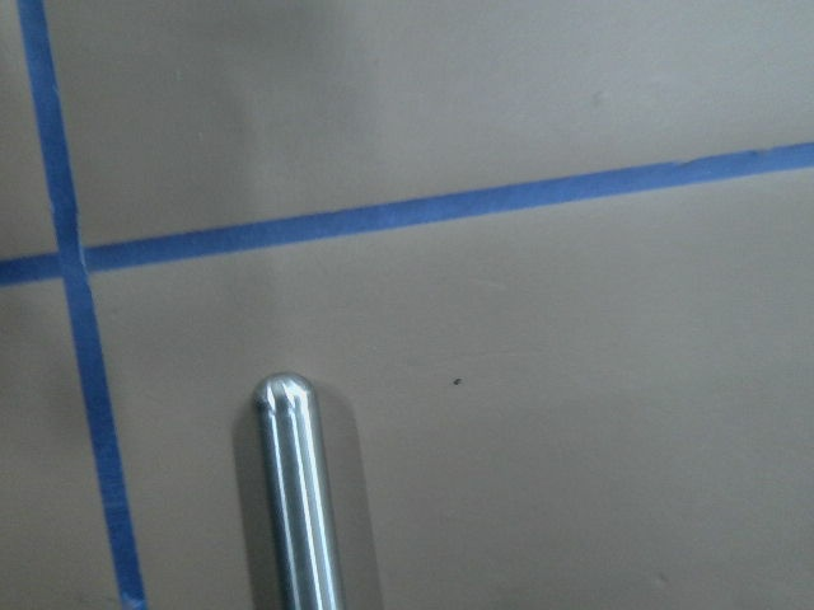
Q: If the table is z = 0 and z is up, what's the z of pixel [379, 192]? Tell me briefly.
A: Its height is 0 mm.
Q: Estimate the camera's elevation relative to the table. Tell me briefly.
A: It's 227 mm up.
